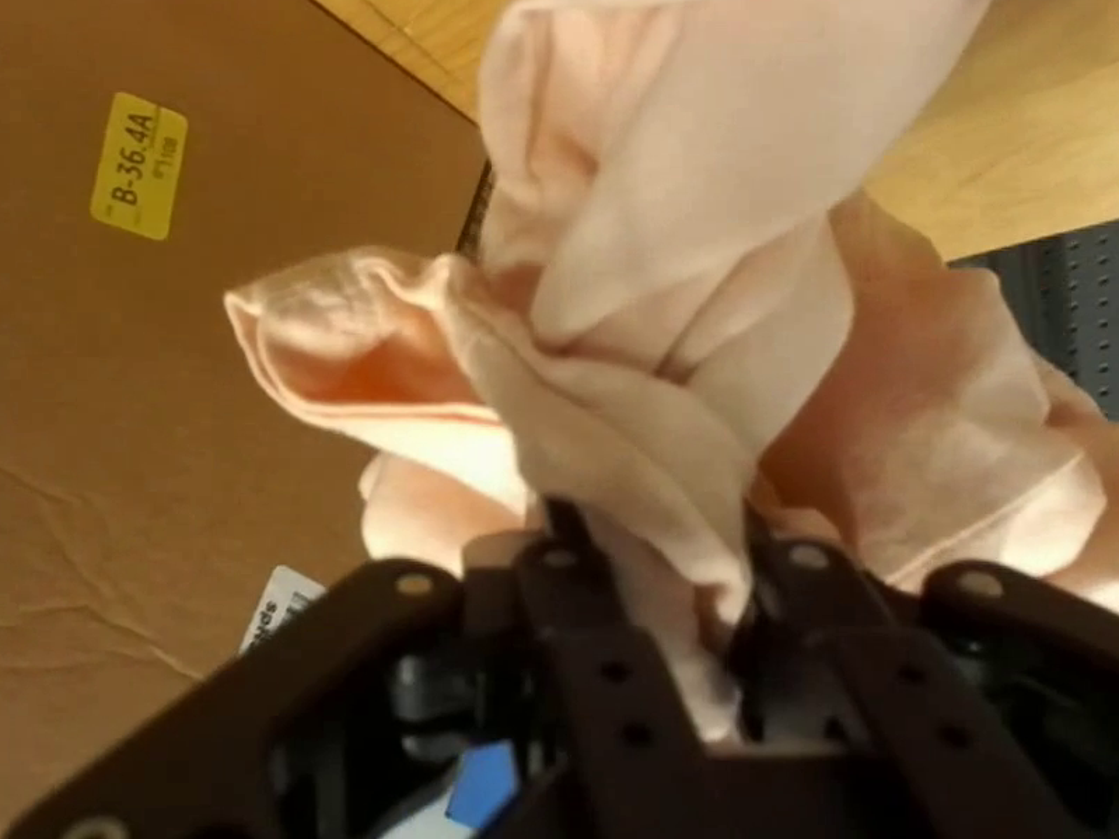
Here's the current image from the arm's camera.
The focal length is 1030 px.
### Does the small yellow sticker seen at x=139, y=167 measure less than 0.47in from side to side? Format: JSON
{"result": false}

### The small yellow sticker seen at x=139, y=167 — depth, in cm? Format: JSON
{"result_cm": 34.2}

